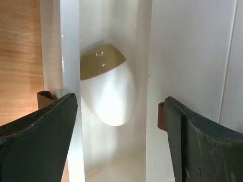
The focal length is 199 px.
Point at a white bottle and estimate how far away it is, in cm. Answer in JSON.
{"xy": [108, 89], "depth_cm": 25.1}
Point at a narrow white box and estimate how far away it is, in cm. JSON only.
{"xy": [67, 34], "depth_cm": 13.5}
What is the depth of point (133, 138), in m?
0.289
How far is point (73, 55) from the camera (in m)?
0.141
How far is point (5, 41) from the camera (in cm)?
18.4
